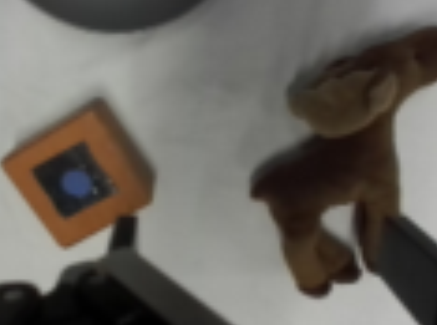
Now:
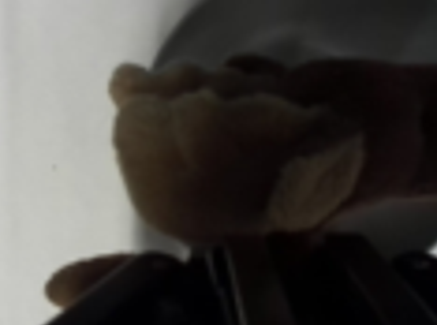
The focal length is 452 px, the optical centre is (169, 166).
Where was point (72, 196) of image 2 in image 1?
out of view
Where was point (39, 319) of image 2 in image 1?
out of view
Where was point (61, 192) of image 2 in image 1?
out of view
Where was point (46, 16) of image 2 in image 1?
out of view
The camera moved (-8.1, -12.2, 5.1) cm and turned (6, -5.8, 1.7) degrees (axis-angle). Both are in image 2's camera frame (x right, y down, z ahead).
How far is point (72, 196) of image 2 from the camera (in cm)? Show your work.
Match in image 1: out of view, so can't triangulate
Depth ~ 30.9 cm
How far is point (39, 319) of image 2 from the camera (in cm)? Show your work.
Match in image 1: out of view, so can't triangulate
Depth ~ 33.3 cm
